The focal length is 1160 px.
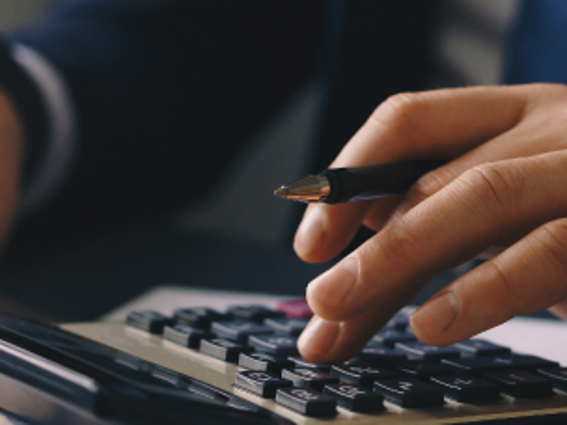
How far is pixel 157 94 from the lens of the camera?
99cm

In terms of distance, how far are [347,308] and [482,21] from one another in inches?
28.6

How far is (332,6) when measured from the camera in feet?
3.65

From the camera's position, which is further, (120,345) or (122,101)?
(122,101)

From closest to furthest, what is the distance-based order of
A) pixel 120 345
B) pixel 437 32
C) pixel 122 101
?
pixel 120 345, pixel 122 101, pixel 437 32

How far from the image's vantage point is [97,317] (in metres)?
0.61

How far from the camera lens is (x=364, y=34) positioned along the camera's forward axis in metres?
1.06

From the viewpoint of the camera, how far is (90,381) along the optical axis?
314 millimetres

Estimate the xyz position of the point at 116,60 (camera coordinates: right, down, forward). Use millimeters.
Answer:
(-142, -130, 976)

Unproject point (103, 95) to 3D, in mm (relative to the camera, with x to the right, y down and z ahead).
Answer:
(-145, -94, 924)

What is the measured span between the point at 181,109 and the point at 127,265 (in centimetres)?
31

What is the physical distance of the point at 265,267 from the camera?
75 cm

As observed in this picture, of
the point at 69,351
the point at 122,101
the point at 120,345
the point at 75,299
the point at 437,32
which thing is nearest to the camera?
the point at 69,351

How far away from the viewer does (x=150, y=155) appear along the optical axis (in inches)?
38.0

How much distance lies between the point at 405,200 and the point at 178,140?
55 cm

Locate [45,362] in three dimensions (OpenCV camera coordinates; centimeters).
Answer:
(-7, 4, 34)

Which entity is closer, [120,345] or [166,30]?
[120,345]

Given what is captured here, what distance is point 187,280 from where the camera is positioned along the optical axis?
2.29 ft

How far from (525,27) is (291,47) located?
32cm

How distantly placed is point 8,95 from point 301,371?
41 cm

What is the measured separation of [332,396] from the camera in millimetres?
379

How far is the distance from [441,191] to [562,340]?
6.7 inches

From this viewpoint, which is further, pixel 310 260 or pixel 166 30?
pixel 166 30
